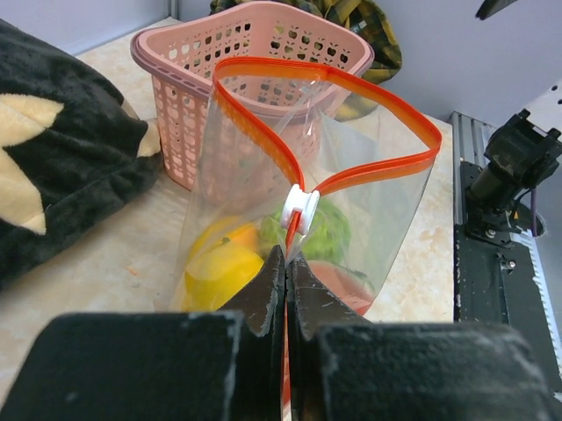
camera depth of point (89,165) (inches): 12.5
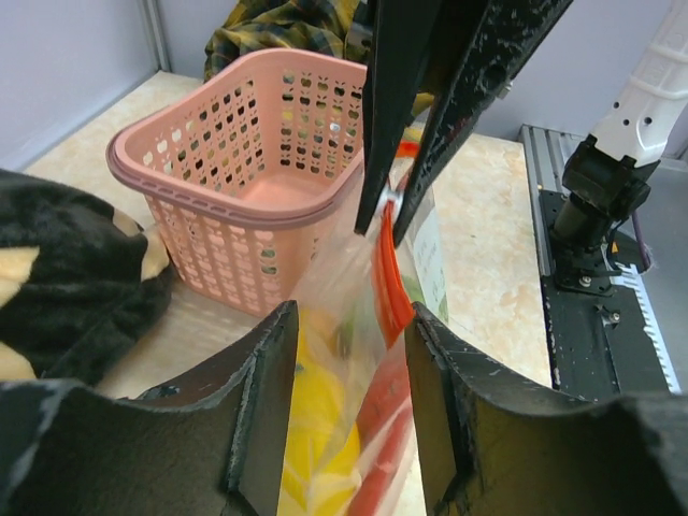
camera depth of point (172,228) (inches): 14.4
